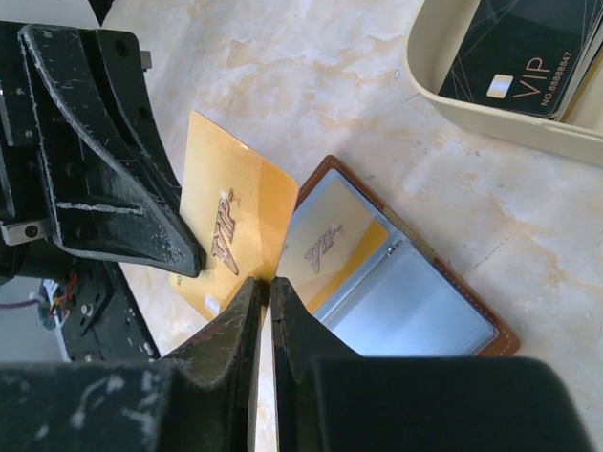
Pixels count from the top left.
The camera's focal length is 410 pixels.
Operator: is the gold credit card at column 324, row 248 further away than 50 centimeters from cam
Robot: no
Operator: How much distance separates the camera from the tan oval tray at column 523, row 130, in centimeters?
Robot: roughly 18.8 centimeters
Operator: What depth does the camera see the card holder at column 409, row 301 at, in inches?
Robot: roughly 8.8 inches
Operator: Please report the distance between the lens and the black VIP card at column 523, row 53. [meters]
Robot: roughly 0.197 meters
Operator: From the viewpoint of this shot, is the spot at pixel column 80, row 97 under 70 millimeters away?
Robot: no
